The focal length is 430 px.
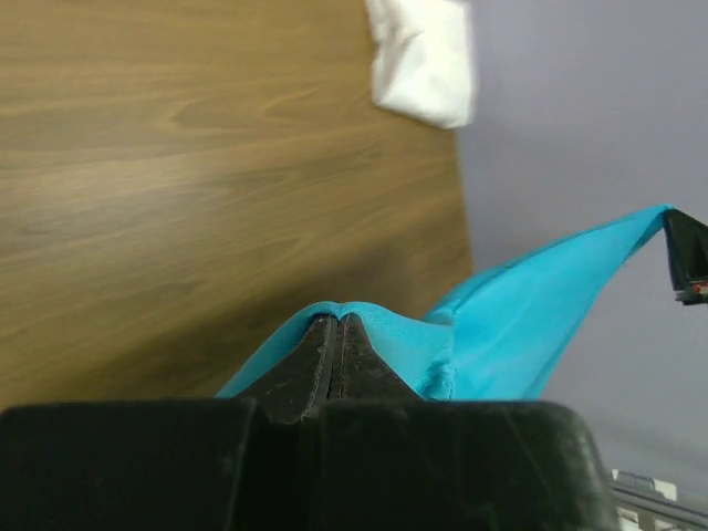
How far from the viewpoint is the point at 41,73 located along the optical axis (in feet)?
1.022

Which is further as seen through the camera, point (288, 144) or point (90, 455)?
point (288, 144)

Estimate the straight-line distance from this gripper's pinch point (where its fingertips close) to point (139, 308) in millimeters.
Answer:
285

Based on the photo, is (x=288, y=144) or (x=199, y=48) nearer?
(x=199, y=48)

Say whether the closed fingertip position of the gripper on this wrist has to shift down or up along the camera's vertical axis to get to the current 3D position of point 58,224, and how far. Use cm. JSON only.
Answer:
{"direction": "up", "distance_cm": 5.2}

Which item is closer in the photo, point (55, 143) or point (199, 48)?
point (55, 143)

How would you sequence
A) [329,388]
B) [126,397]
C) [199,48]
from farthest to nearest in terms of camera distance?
[199,48] → [126,397] → [329,388]

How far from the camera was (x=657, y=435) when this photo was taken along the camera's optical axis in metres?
0.779

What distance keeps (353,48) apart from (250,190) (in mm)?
265

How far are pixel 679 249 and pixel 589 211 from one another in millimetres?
328

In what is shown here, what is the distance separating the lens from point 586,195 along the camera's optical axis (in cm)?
73.3

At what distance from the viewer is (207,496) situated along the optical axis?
3.0 centimetres

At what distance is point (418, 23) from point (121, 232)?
1.609 feet

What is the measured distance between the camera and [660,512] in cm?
69.5

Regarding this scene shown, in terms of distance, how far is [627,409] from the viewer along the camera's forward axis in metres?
0.799

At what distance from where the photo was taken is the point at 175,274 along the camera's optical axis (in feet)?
1.289

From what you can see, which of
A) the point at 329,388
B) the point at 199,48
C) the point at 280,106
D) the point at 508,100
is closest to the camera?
the point at 329,388

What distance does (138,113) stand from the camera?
14.34 inches

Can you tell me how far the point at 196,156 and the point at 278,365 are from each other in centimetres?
36.1

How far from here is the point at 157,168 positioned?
1.240 ft

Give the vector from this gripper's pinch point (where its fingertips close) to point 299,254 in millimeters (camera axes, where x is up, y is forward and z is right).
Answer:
(36, 358, -62)

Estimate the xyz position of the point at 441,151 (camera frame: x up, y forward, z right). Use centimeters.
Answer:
(21.2, 75.8, 14.9)

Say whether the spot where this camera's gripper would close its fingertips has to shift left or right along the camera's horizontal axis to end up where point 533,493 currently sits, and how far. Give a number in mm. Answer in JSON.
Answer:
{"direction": "right", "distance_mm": 18}

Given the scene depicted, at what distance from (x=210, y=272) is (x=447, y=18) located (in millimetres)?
542

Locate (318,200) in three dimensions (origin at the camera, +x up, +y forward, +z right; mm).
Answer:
(86, 528, -47)

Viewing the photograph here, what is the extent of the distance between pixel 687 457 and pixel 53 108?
1028mm

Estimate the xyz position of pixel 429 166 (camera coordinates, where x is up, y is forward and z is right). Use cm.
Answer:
(17.7, 72.6, 12.2)
